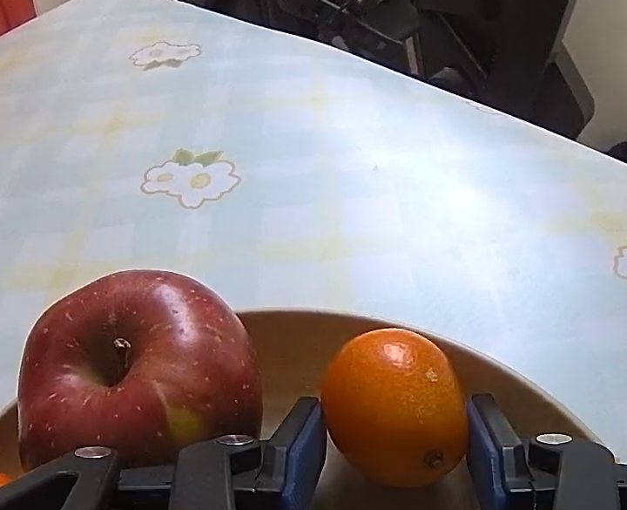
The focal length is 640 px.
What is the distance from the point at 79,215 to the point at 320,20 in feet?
1.099

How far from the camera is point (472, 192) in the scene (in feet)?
0.838

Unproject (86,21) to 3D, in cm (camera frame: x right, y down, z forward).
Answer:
(-17.5, -17.4, 45.0)

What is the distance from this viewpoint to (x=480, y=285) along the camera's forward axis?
218 millimetres

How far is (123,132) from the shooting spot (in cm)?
31.8

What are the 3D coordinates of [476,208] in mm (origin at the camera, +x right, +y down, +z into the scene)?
(63, -18, 248)

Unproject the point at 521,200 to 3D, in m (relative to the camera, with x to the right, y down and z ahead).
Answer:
(0.082, -0.022, 0.249)

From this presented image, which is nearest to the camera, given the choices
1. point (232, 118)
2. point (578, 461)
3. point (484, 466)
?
point (578, 461)

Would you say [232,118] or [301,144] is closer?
[301,144]

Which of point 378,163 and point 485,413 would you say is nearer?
point 485,413

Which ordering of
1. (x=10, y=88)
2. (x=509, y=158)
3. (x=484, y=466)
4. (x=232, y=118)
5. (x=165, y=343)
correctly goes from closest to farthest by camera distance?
(x=484, y=466), (x=165, y=343), (x=509, y=158), (x=232, y=118), (x=10, y=88)

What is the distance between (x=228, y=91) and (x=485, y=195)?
153 mm

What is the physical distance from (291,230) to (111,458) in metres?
0.164

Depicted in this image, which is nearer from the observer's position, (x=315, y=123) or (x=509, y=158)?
(x=509, y=158)

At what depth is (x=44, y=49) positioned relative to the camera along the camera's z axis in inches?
16.53

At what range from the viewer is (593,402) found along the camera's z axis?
0.585ft

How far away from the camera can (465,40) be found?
70.7 cm

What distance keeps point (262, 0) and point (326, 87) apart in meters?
0.568

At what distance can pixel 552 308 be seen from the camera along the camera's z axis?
8.13 inches

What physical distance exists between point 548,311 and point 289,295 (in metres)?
0.088

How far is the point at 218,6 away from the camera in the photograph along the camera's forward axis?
0.891m

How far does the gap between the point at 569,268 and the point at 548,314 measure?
0.080ft

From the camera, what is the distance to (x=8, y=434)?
0.166m
